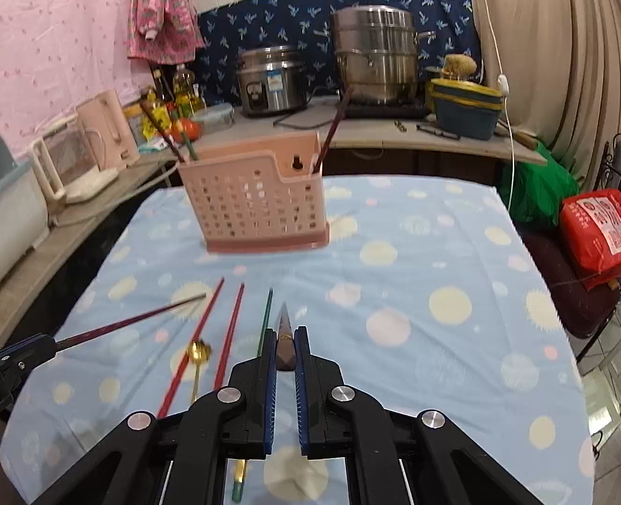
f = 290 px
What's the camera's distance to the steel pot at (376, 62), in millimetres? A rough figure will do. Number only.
701

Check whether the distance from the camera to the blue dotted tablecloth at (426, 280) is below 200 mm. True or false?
False

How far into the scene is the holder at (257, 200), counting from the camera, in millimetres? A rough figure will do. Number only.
364

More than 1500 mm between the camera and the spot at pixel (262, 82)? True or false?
False

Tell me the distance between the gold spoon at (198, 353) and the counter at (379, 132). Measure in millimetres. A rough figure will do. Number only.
684

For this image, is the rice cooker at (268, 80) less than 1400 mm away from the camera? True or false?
True

